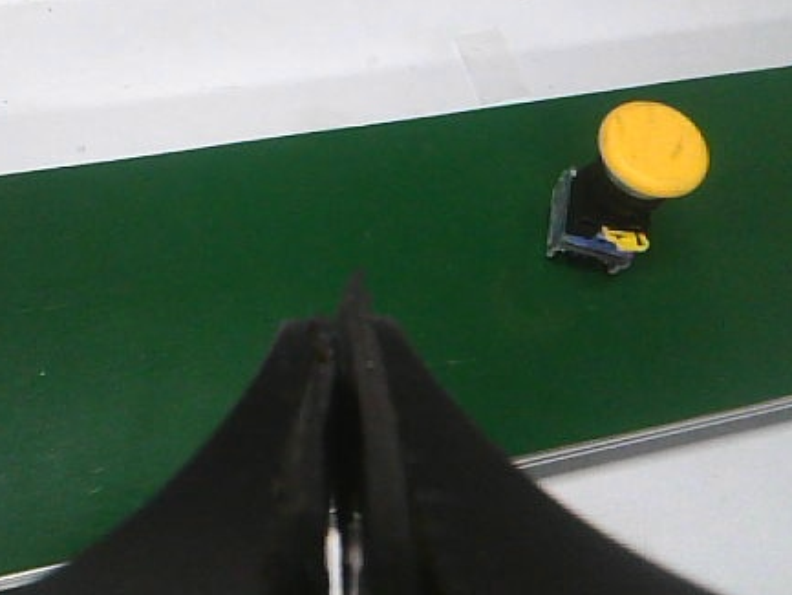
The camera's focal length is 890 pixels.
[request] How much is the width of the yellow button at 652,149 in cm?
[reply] 3.6 centimeters.
